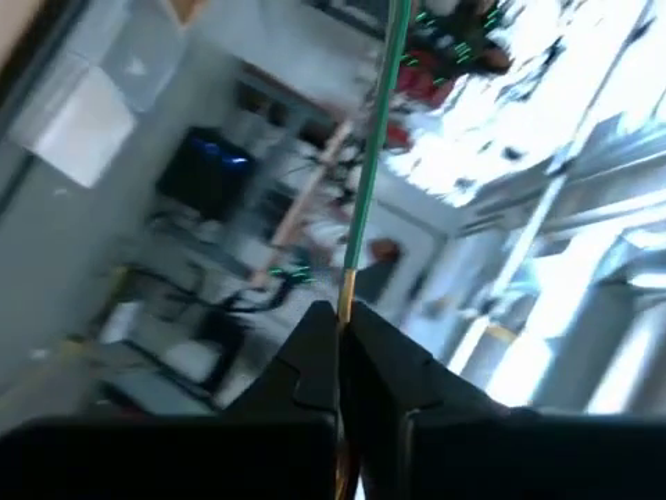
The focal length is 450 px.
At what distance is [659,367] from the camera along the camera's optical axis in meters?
2.66

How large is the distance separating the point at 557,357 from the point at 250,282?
203.3 centimetres

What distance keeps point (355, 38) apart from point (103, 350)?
3.10m

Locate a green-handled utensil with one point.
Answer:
(379,139)

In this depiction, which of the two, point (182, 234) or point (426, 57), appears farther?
point (426, 57)

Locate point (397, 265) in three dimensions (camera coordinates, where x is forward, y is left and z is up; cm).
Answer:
(413.7, -56.5, -14.3)

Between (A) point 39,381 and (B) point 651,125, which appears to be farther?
(B) point 651,125

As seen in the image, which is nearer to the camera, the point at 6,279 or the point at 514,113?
the point at 6,279

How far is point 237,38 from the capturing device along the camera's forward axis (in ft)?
9.19

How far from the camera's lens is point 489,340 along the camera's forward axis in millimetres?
3860

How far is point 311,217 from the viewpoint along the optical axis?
3433 millimetres

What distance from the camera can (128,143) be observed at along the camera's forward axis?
219.6cm

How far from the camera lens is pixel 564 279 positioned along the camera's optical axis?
10.925 feet

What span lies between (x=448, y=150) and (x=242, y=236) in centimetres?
200.3

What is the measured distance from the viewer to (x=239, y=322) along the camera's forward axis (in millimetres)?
3179

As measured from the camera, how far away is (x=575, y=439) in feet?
0.12

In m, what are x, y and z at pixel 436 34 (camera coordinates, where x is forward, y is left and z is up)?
(3.398, -0.753, 1.595)

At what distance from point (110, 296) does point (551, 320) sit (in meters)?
3.04
